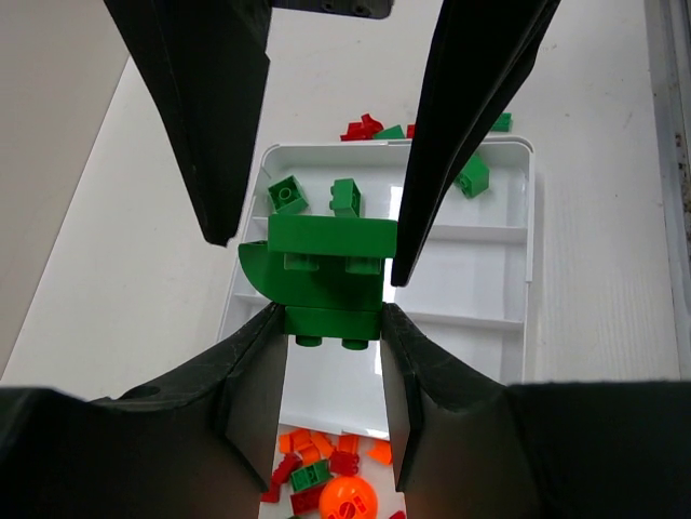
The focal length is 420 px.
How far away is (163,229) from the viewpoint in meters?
0.511

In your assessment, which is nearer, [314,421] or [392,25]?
[314,421]

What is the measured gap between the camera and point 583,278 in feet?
1.175

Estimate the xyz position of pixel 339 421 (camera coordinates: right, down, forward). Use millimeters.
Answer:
(-8, 136, 370)

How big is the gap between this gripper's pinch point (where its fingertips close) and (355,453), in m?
0.251

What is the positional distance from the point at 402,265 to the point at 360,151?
33.3 cm

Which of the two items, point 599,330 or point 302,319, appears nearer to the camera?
point 302,319

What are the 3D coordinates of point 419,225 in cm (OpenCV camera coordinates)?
(1.7, -1.0, 10.4)

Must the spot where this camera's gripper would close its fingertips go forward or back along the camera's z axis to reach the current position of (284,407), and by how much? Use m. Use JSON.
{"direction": "forward", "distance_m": 0.238}

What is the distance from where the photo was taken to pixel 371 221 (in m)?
0.104

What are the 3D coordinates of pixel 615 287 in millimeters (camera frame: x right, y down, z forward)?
(223, 18, 349)

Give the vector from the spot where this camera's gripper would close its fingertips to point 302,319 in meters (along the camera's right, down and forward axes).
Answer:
(-0.009, 0.001, -0.012)

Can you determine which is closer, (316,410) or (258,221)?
(316,410)

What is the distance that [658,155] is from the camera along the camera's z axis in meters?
0.376

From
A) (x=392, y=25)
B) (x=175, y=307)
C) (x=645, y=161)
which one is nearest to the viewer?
(x=645, y=161)

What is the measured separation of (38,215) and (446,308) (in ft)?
1.697

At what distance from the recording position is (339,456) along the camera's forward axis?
35.1cm

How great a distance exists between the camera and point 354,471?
347mm

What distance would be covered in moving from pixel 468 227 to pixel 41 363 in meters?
0.504

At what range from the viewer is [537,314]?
1.178 ft

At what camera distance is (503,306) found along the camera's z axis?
0.363 metres

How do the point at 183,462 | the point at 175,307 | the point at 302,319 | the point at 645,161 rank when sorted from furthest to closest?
the point at 175,307
the point at 645,161
the point at 302,319
the point at 183,462

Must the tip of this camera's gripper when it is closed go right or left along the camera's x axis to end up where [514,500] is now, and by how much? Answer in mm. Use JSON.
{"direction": "right", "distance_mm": 21}

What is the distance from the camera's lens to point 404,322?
0.393ft

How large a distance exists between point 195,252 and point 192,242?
0.015 m

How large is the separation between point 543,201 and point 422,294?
14.3cm

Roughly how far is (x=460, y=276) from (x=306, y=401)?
180mm
